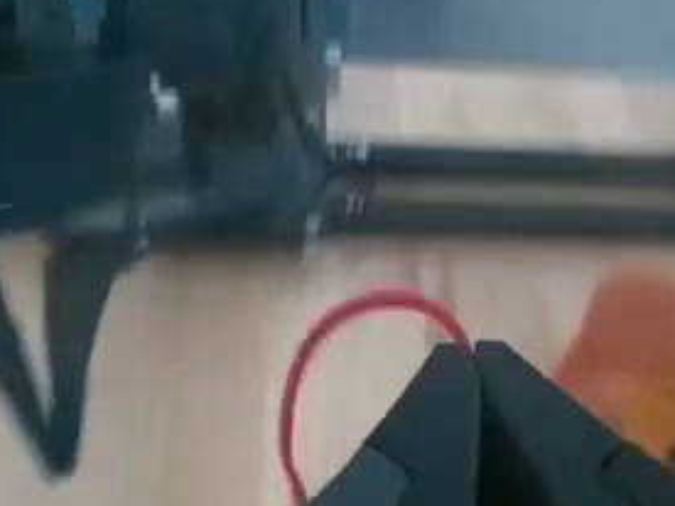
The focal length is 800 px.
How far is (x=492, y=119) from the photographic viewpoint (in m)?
0.615

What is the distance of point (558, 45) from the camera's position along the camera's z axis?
2.217 meters

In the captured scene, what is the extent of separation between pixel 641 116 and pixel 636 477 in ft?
2.023

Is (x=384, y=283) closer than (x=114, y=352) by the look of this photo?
No

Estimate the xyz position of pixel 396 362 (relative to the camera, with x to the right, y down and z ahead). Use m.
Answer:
(0.035, 0.063, 0.458)

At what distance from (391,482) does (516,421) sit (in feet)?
0.063

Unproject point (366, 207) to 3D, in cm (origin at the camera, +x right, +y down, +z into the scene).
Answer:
(2.0, -2.9, 51.9)

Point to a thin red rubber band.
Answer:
(315,381)

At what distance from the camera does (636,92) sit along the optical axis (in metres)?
0.655

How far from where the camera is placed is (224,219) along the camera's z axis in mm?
504

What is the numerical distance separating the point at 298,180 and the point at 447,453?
0.434 m

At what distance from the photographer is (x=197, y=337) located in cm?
46.2

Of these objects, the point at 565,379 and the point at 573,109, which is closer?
the point at 565,379

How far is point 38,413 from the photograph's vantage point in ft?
0.827

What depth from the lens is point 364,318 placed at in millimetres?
478

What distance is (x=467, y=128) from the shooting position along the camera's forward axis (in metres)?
0.606

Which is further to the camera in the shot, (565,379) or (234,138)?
(234,138)

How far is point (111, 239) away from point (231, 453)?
0.196 meters
